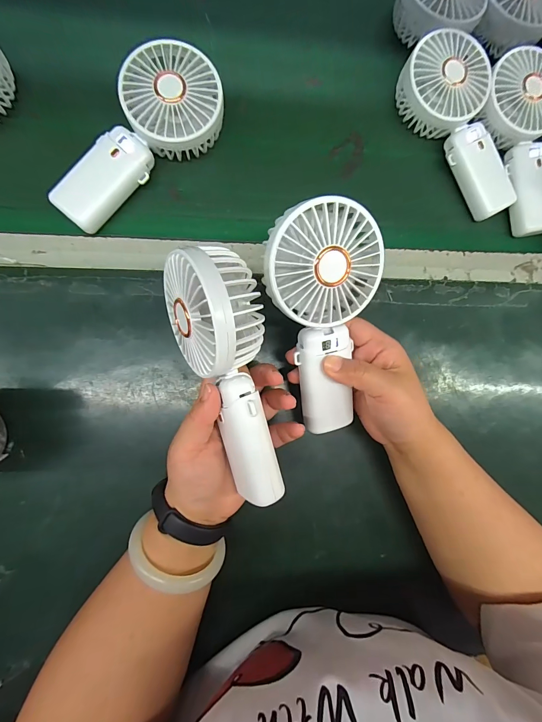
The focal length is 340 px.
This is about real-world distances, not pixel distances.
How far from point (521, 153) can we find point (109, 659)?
23.14 inches

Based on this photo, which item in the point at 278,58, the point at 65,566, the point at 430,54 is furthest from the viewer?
the point at 278,58

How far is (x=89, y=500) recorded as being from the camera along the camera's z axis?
0.300 meters

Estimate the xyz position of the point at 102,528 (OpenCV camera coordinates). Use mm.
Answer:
(-149, 148, 296)

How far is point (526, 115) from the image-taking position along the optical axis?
1.147 ft

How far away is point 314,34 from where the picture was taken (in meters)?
0.365

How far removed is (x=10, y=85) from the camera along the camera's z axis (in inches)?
11.81

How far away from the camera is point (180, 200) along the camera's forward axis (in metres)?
0.328

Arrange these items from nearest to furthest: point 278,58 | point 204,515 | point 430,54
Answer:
point 204,515 < point 430,54 < point 278,58

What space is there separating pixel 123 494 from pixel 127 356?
0.409ft

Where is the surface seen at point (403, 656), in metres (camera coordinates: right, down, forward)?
(0.083, 0.185, 0.210)

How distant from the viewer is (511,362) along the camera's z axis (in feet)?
1.177

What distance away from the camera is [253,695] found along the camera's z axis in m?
0.203

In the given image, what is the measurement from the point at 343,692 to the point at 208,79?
0.464 meters

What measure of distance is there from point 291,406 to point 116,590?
195 millimetres

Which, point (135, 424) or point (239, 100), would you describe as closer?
point (135, 424)

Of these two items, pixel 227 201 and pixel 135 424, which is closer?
pixel 135 424

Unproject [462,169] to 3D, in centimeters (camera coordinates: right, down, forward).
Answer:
(20.0, -20.0, 35.0)

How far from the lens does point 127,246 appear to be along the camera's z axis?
315 mm

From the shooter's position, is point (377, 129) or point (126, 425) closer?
point (126, 425)

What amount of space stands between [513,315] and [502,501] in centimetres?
19.6

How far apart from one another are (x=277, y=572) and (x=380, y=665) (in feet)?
0.431

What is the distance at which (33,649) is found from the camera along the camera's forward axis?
0.924ft
